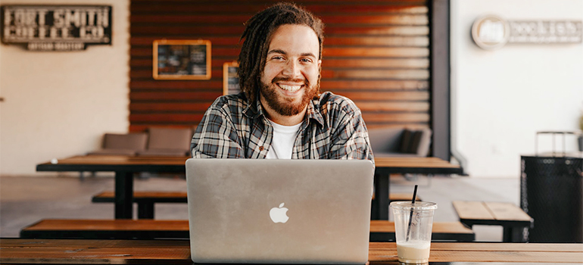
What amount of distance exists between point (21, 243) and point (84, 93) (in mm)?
6379

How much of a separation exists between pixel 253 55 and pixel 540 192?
2.30 meters

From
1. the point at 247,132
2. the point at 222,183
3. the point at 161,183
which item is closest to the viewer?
the point at 222,183

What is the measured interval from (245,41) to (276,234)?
2.99 ft

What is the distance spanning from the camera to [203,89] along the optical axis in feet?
22.3

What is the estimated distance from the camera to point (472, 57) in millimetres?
7027

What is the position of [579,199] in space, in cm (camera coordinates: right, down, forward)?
(184, 43, 275)

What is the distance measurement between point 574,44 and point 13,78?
29.5 feet

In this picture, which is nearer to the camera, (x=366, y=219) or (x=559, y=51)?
(x=366, y=219)

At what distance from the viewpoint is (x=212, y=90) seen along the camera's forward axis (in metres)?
6.79

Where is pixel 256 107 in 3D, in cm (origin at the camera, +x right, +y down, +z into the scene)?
(-12, -8, 148)

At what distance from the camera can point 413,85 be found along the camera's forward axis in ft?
22.2

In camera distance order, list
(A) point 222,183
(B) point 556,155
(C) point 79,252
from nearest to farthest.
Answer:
(A) point 222,183
(C) point 79,252
(B) point 556,155

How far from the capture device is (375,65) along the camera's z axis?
22.2 ft

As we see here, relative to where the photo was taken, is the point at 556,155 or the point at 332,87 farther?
the point at 332,87

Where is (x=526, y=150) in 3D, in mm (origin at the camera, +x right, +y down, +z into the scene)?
(3865, 292, 7082)

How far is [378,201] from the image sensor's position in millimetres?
2533

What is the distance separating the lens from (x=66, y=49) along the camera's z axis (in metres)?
6.73

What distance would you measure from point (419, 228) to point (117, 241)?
0.72 m

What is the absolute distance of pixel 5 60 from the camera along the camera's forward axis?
6.78 meters

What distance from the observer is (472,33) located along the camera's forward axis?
6930mm

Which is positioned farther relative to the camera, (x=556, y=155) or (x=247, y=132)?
(x=556, y=155)

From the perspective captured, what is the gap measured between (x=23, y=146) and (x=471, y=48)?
7.36 m
